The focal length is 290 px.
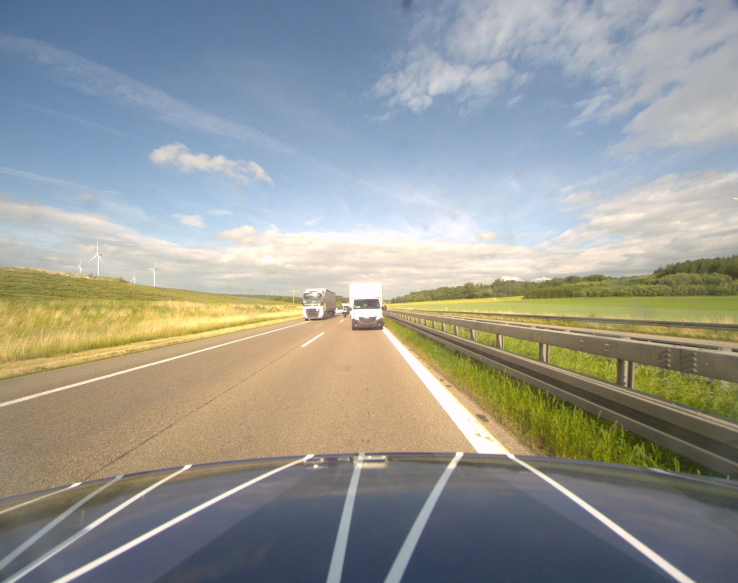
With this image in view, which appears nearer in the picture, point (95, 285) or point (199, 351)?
point (199, 351)

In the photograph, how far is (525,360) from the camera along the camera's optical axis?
5.15 metres

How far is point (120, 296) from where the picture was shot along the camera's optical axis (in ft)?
158

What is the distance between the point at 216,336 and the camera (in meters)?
18.1

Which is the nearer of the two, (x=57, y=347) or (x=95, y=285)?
(x=57, y=347)

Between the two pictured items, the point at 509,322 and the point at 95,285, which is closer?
the point at 509,322

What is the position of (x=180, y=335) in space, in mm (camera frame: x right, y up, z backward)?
(-12830, -2988, -19204)

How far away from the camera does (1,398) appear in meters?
5.86

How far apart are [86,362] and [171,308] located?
112 ft

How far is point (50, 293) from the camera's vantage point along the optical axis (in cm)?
3481

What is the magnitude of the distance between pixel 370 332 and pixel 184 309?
36.1 m

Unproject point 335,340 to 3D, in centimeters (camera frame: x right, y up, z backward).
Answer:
(-166, -239, -1383)

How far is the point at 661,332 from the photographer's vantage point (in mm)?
15953

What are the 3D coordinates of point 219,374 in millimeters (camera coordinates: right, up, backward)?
(-3883, -2145, -7310)

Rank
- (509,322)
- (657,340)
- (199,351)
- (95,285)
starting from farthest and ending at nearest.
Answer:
(95,285) > (509,322) > (657,340) > (199,351)

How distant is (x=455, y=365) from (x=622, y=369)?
4.11 meters

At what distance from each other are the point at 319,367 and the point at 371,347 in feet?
12.4

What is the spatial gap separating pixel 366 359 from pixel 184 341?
11.7 metres

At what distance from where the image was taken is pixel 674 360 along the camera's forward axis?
427 cm

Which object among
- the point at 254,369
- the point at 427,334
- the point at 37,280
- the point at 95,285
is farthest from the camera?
the point at 95,285

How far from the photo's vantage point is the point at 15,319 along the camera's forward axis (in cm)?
1697

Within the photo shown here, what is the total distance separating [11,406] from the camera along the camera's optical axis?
5.23 meters

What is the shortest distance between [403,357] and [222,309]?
46.7 metres
